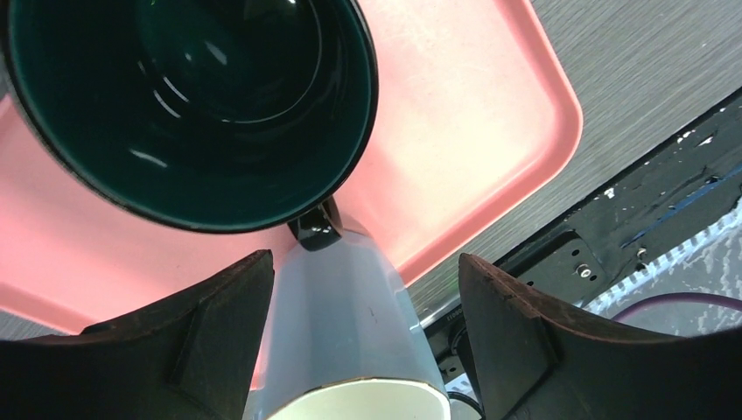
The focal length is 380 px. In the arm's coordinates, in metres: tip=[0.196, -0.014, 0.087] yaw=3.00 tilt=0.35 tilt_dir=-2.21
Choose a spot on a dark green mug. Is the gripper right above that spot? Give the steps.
Dark green mug: pixel (197, 101)
Spot straight below the gripper: (342, 171)
Offset right in the picture ≈ -0.066 m
Offset up in the picture ≈ 0.046 m
Picture right, in the arm's axes = (cos(yaw), sin(yaw)) = (cos(3.00), sin(3.00)) = (-0.990, 0.141)
Picture up, in the arm's axes = (-sin(yaw), cos(yaw)) = (-0.141, -0.990)
Move = offset right × picture right + offset up × picture up = -0.066 × (-0.990, 0.141) + 0.046 × (-0.141, -0.990) = (0.059, -0.055) m
New position = tip + move = (0.196, -0.014) + (0.059, -0.055) = (0.255, -0.069) m
Length of the move = √(0.059² + (-0.055)²) = 0.081 m
Lined up (within 0.02 m)? 0.081 ≥ 0.02, so no
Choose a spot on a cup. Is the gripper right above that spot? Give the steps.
Cup: pixel (348, 367)
Spot straight below the gripper: (342, 171)
Offset right in the picture ≈ -0.010 m
Offset up in the picture ≈ -0.027 m
Picture right, in the arm's axes = (cos(yaw), sin(yaw)) = (cos(3.00), sin(3.00)) = (-0.990, 0.141)
Picture up, in the arm's axes = (-sin(yaw), cos(yaw)) = (-0.141, -0.990)
Move = offset right × picture right + offset up × picture up = -0.010 × (-0.990, 0.141) + (-0.027) × (-0.141, -0.990) = (0.014, 0.025) m
New position = tip + move = (0.196, -0.014) + (0.014, 0.025) = (0.210, 0.011) m
Length of the move = √(0.014² + 0.025²) = 0.029 m
Lined up (within 0.02 m)? 0.029 ≥ 0.02, so no
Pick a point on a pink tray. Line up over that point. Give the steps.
Pink tray: pixel (475, 137)
Spot straight below the gripper: (342, 171)
Offset right in the picture ≈ 0.077 m
Offset up in the picture ≈ 0.015 m
Picture right, in the arm's axes = (cos(yaw), sin(yaw)) = (cos(3.00), sin(3.00)) = (-0.990, 0.141)
Picture up, in the arm's axes = (-sin(yaw), cos(yaw)) = (-0.141, -0.990)
Move = offset right × picture right + offset up × picture up = 0.077 × (-0.990, 0.141) + 0.015 × (-0.141, -0.990) = (-0.078, -0.004) m
New position = tip + move = (0.196, -0.014) + (-0.078, -0.004) = (0.118, -0.018) m
Length of the move = √((-0.078)² + (-0.004)²) = 0.078 m
Lined up before moving (within 0.02 m)? 0.078 ≥ 0.02, so no
